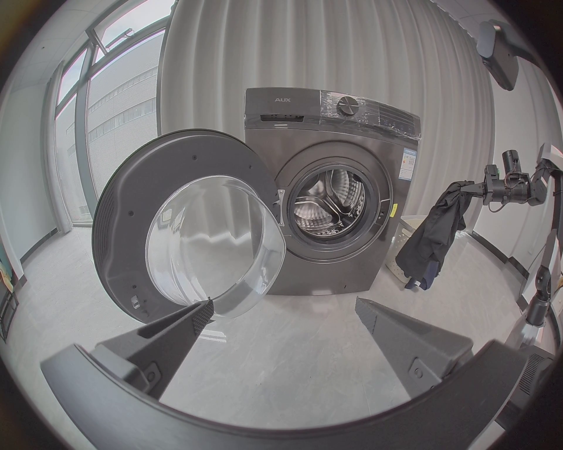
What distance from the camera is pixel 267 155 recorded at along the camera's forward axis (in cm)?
42.7

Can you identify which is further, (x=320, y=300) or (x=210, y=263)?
(x=320, y=300)

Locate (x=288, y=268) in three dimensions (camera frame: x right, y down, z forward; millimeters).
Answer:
(34, 188, 626)

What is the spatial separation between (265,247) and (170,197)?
0.730 feet

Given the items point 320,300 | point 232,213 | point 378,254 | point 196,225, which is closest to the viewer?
point 196,225

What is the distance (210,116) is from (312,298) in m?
1.186

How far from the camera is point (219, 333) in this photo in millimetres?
528

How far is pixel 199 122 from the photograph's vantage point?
765 mm

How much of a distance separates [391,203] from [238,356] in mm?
816

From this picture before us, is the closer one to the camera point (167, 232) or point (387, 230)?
point (167, 232)

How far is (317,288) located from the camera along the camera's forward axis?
2.255 ft

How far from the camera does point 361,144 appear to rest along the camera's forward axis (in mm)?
399

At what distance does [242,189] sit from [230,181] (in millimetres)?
31

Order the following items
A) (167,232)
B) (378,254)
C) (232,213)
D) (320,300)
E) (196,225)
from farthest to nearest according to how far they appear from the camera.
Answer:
(320,300) → (378,254) → (232,213) → (196,225) → (167,232)

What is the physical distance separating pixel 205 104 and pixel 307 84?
0.622 meters

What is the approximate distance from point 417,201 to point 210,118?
1.746 meters

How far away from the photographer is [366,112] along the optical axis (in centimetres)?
35.0

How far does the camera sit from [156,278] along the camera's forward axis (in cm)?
20.6

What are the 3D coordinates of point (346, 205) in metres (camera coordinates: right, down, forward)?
(0.368, -0.106, 0.807)

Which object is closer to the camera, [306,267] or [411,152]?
[411,152]

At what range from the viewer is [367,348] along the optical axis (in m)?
0.458

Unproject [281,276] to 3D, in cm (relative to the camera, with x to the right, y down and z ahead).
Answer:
(0.4, 22.8, 64.8)

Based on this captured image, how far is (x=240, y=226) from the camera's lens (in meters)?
0.312
